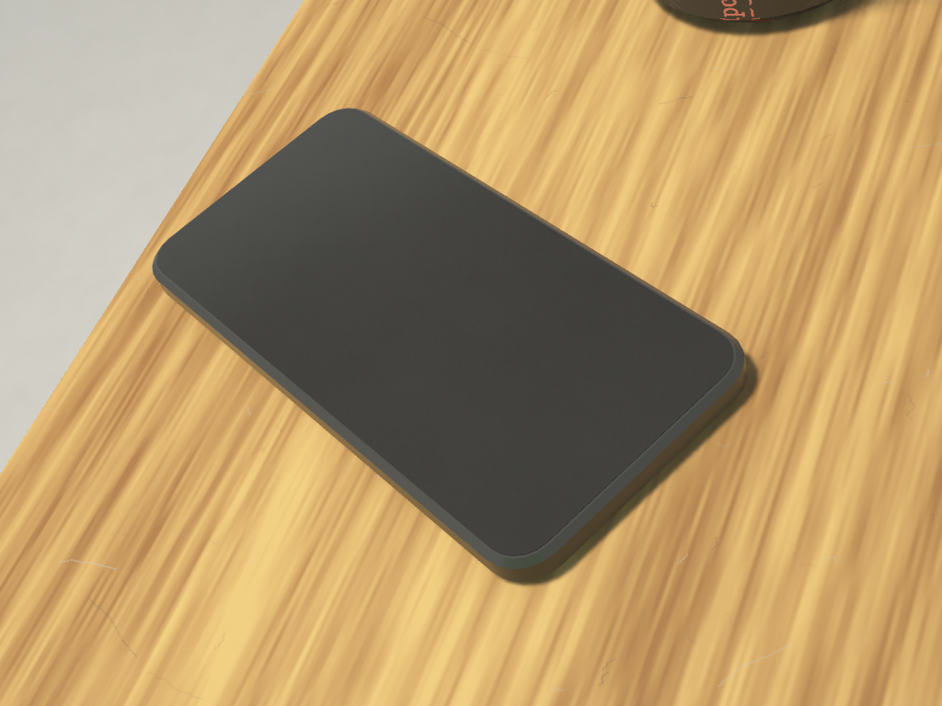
Input: What's the range from the camera to the phone at [452, 338]?
Output: approx. 13.4 inches
Input: Between the phone at [452, 338] and the spot at [916, 39], what's the distance?
Output: approx. 5.4 inches
Input: For the spot at [184, 291] and the spot at [751, 476], which is farther from the camera?
Output: the spot at [184, 291]
Input: Distance of the spot at [683, 321] from the lens?
Output: approx. 12.9 inches
Input: Say the depth of the spot at [916, 39].
Output: approx. 14.7 inches
Input: What is the Euclidean distance between the spot at [683, 321] and the spot at [751, 476]?
Output: approx. 1.5 inches
